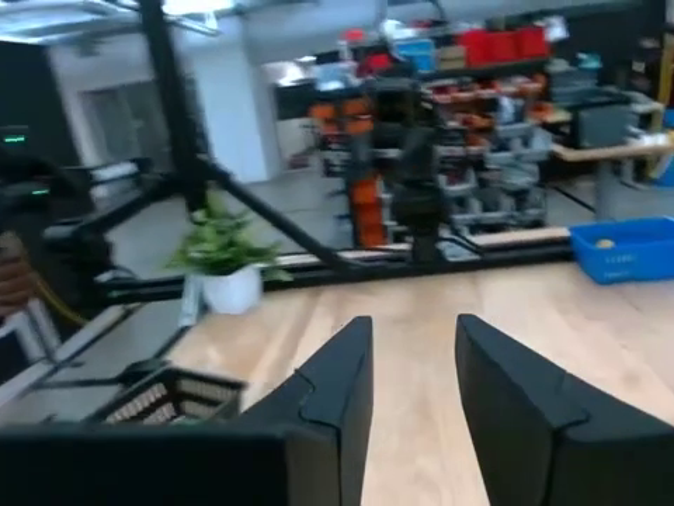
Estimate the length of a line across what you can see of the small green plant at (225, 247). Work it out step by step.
True size ≈ 15.8 cm
Edge pixels: (191, 229), (284, 279)
Size in the image = √((284 - 191)² + (279 - 229)²) = 106 px
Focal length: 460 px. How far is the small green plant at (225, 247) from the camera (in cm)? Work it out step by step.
Distance = focal length × true size / size in the image = 460 × 15.8 / 106 = 68.6 cm
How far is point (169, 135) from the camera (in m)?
0.695
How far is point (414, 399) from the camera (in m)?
0.443
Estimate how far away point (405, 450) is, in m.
0.382
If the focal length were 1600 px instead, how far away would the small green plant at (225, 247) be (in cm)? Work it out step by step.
Distance = focal length × true size / size in the image = 1600 × 15.8 / 106 = 238.5 cm
